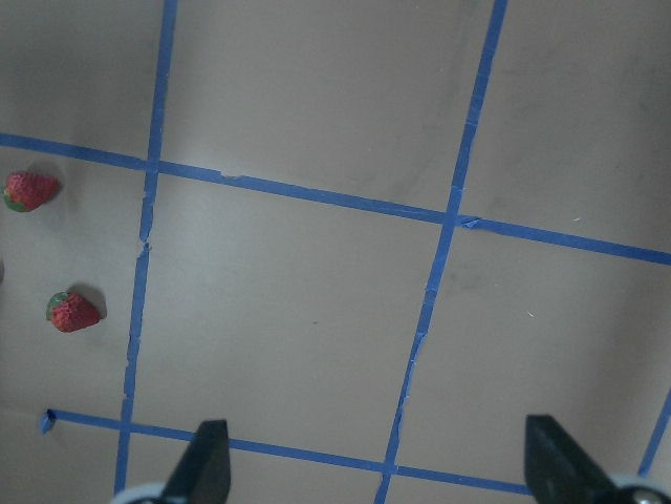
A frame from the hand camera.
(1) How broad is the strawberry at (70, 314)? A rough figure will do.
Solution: The width of the strawberry at (70, 314) is 3 centimetres.
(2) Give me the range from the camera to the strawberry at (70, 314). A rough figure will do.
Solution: The z-distance from the camera to the strawberry at (70, 314) is 39 centimetres.
